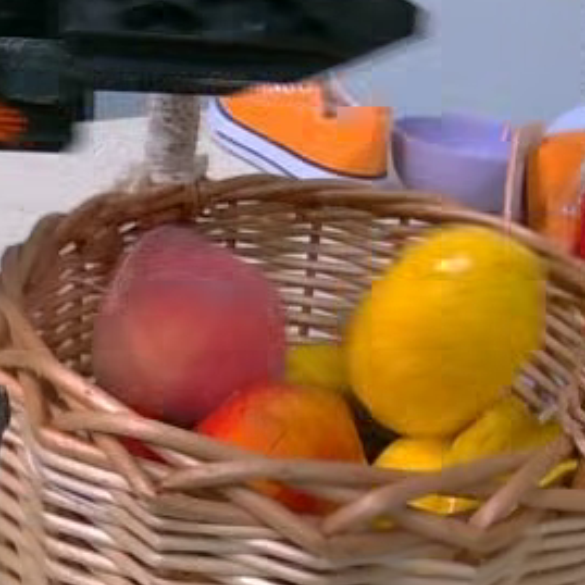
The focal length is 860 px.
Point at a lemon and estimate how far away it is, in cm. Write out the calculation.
Pixel: (446, 329)
Edges: (368, 409), (527, 251)
Span in pixels = √((527 − 368)² + (409 − 251)²) = 224 px
Physical span ≈ 7.0 cm
Distance from the camera = focal length × physical span ÷ span in pixels = 860 × 7.0 ÷ 224 = 26.9 cm
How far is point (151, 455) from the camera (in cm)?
17.5
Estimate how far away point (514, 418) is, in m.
0.265
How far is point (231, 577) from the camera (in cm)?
17.9
